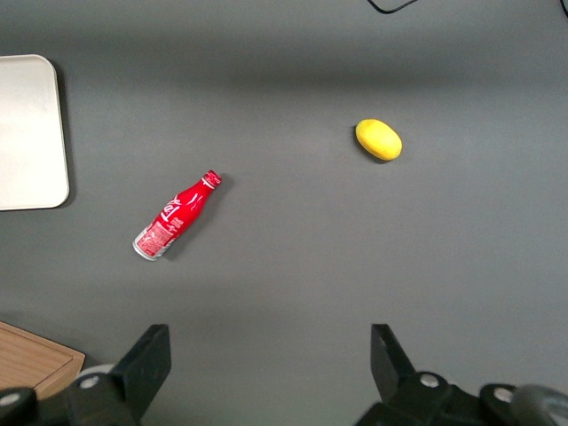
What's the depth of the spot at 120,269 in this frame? About 605mm.
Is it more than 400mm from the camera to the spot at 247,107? Yes.
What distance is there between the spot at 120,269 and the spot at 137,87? About 305mm.
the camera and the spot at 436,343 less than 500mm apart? No.
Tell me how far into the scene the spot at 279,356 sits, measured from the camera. About 631mm.
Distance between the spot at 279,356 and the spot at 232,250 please About 209mm.
